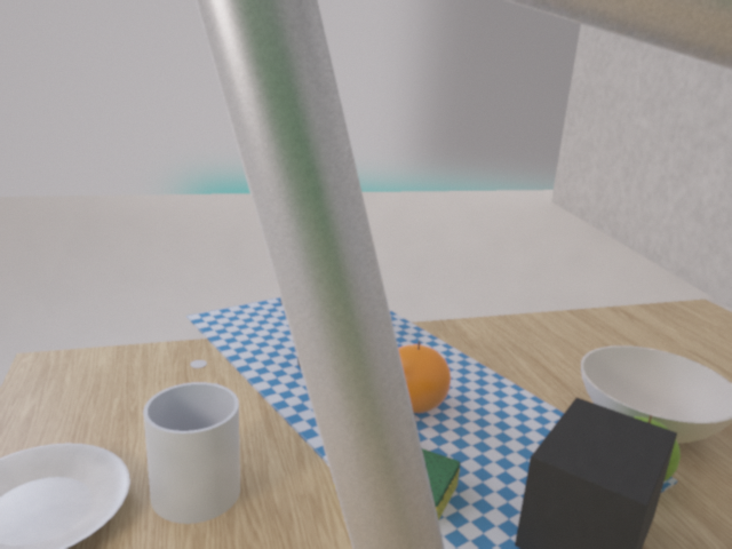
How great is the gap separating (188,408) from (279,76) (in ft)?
1.46

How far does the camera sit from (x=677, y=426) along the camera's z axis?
0.63 meters

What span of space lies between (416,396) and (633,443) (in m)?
0.23

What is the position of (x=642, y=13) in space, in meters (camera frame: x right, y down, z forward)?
(0.081, -0.076, 0.177)

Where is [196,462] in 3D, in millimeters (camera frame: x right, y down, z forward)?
(-142, 158, 510)

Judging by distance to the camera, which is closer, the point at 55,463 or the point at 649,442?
the point at 649,442

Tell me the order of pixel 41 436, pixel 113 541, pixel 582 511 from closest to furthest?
pixel 582 511
pixel 113 541
pixel 41 436

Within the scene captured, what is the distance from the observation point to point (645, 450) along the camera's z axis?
50.6 cm

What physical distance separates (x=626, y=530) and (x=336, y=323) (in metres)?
0.36

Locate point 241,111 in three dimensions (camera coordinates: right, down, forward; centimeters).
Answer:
(-4.2, -5.5, 20.6)

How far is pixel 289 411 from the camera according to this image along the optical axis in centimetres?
69.6

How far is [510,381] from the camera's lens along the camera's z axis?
78.8 centimetres

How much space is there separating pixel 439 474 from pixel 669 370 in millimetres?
379

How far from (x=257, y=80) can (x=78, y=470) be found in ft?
1.67

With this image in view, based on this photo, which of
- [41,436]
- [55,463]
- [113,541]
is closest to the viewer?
[113,541]

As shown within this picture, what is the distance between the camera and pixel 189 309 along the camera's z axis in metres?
2.87

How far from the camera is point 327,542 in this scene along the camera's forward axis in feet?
1.70

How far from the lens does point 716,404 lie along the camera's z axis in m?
0.71

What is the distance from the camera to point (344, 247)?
0.720ft

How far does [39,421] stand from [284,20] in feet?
2.01

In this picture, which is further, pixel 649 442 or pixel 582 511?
pixel 649 442

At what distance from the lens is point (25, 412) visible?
0.67 metres

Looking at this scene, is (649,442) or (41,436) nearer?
(649,442)
